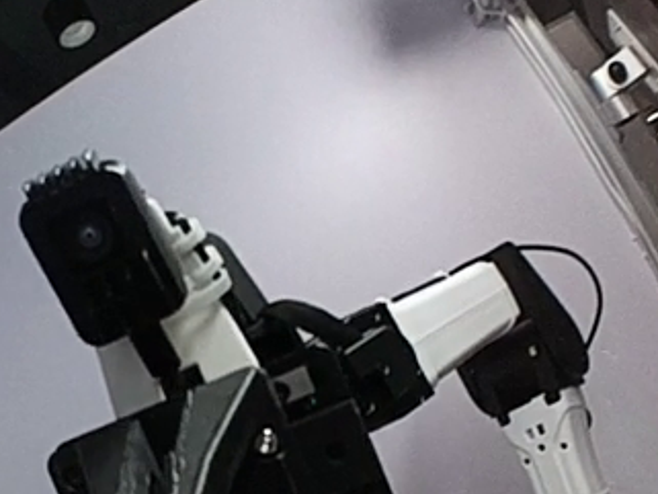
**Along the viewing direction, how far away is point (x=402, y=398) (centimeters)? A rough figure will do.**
32 centimeters.

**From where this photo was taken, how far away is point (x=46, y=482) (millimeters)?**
753 millimeters.

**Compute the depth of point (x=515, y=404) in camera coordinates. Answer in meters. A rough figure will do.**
0.51 meters.

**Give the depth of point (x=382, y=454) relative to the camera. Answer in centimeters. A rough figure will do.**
71 centimeters.

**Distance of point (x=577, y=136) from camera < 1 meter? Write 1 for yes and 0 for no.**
1

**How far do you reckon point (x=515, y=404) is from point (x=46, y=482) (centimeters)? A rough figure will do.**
57 centimeters.

